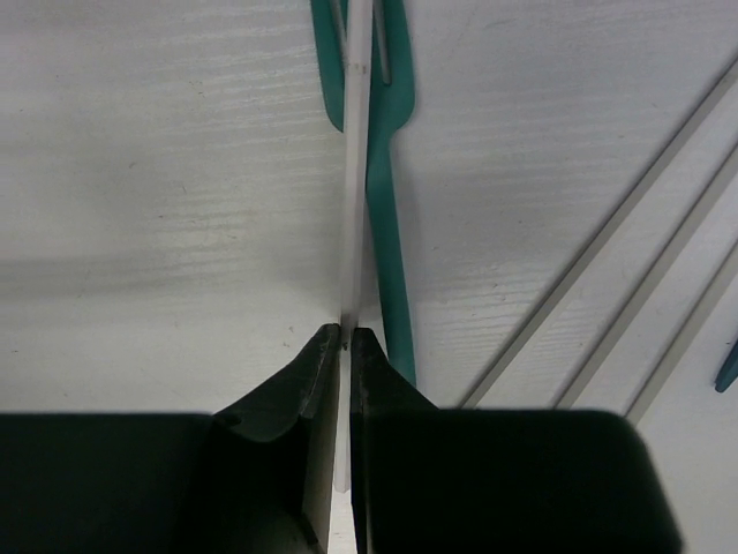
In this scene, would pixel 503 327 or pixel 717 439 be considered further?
pixel 717 439

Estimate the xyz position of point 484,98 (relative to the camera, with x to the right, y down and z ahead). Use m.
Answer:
(0.030, -0.047, 0.113)

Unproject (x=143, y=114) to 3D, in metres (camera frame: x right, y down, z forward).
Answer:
(-0.058, -0.044, 0.117)

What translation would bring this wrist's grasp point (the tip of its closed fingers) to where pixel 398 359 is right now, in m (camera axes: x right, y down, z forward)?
(0.017, 0.010, 0.010)

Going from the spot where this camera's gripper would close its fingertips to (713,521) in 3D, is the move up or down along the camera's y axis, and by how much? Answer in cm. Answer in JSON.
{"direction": "down", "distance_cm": 10.3}

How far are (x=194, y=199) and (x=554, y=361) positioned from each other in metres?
0.135

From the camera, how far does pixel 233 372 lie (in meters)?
0.173

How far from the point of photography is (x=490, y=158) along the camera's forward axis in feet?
0.400

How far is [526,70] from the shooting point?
0.109 metres

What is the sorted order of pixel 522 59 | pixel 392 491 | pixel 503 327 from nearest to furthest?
pixel 392 491 → pixel 522 59 → pixel 503 327

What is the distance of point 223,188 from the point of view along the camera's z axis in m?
0.129

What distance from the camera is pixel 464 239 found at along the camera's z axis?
137mm

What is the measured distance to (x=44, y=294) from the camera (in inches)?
6.06

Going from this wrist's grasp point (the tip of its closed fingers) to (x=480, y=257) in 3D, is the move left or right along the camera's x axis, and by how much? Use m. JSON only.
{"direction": "right", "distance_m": 0.041}

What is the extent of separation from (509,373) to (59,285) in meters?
0.162

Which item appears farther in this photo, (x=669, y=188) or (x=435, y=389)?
(x=435, y=389)

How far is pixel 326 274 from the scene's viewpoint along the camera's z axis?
14.5 cm

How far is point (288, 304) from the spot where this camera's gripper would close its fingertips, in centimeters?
2.3

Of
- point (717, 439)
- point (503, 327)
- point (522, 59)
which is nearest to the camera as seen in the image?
point (522, 59)

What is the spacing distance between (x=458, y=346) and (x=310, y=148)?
8.6cm

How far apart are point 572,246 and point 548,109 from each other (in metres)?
0.044

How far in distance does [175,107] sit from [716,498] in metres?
0.280

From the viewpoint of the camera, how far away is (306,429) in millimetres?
67

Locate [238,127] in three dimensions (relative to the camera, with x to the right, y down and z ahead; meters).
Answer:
(-0.033, -0.041, 0.119)

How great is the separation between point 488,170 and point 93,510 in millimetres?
117

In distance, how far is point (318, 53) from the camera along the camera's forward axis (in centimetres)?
10.7

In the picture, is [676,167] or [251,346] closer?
[676,167]
